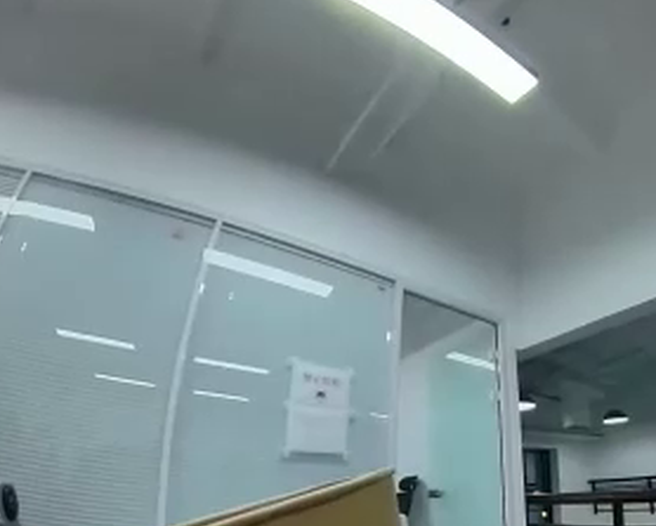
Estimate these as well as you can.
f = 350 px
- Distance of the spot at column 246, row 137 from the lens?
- The camera is 8 ft from the spot at column 246, row 137.
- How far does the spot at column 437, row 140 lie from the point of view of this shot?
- Somewhere near 9 ft.
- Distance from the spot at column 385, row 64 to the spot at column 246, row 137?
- Approximately 3 ft.
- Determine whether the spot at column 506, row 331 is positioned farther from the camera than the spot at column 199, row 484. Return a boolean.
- true
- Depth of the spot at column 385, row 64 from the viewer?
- It's about 8 ft away.
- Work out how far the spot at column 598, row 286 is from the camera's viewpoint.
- I'd say 6 ft.
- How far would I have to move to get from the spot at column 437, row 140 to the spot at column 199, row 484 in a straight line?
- My estimate is 9 ft.
